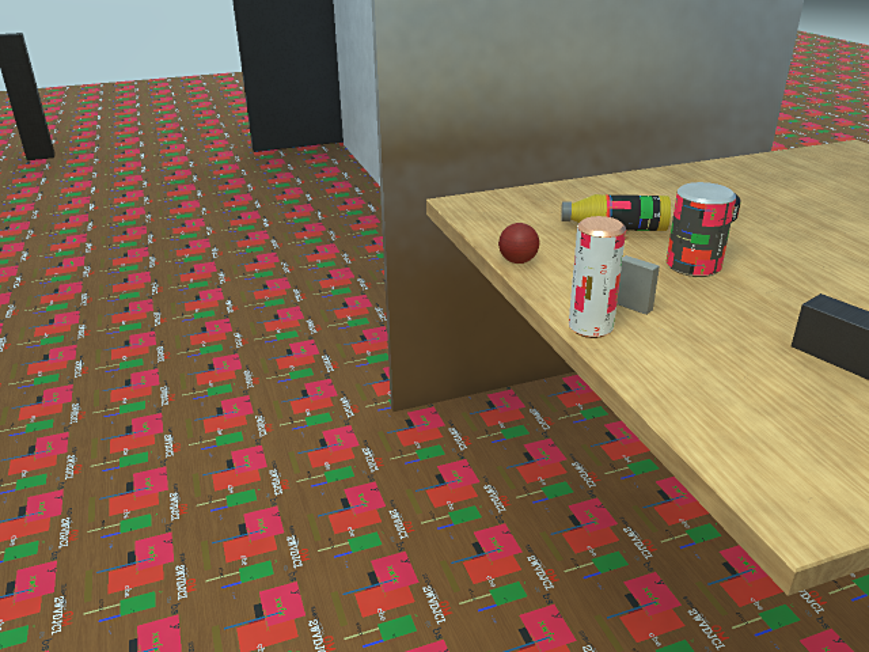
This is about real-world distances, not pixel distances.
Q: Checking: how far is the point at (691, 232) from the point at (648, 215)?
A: Roughly 14 cm.
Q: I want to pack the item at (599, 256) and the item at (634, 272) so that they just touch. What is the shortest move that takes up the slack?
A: Roughly 5 cm.
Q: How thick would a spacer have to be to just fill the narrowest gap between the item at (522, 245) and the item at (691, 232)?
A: Roughly 18 cm.
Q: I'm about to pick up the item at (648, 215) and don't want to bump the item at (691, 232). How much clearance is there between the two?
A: Roughly 7 cm.
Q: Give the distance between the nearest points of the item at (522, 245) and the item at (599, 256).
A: Roughly 14 cm.
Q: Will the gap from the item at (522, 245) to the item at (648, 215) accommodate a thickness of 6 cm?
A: Yes.
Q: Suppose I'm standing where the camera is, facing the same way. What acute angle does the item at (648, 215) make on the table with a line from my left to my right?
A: Roughly 5 deg.
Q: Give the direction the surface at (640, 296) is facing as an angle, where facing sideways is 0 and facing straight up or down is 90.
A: Roughly 0 deg.
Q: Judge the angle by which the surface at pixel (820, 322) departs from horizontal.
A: Roughly 90 deg.
